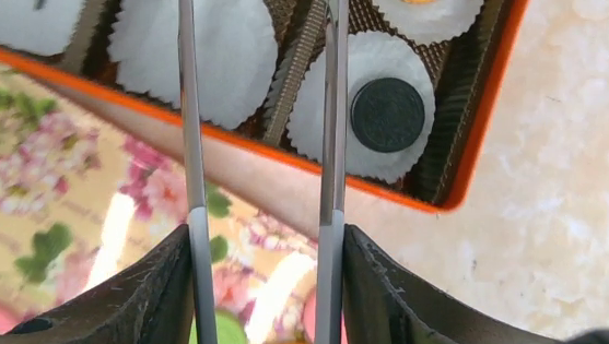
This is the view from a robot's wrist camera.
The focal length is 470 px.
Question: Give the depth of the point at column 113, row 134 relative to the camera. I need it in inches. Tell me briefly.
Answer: 10.2 inches.

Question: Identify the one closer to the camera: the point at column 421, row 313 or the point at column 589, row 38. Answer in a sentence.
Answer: The point at column 421, row 313 is nearer the lens.

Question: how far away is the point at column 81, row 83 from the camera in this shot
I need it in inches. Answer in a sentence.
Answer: It's about 8.3 inches away.

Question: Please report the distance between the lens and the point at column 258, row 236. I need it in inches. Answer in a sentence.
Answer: The depth is 11.4 inches.

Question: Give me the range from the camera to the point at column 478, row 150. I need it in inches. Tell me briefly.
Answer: Roughly 10.1 inches from the viewpoint.

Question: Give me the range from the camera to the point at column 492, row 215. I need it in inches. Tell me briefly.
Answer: About 13.0 inches from the camera.

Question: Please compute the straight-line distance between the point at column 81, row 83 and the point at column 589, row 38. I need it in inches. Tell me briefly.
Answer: Looks like 13.2 inches.

